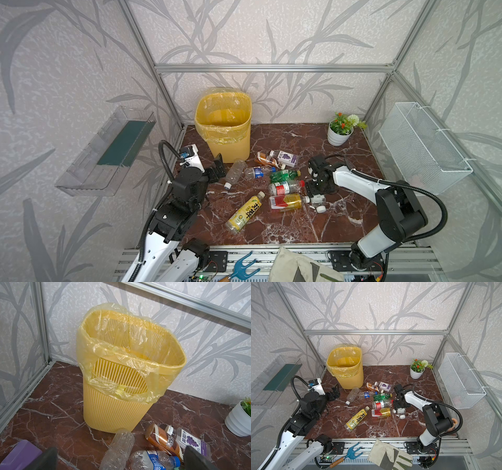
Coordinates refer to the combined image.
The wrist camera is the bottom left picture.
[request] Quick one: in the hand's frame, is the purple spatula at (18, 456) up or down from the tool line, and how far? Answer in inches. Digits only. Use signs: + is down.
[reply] 8.3
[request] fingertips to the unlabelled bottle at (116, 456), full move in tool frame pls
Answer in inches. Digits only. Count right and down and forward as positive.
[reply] -0.3, 9.1, 6.1
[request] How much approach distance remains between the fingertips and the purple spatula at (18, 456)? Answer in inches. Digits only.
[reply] 5.7
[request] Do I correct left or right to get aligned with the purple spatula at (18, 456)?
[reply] left
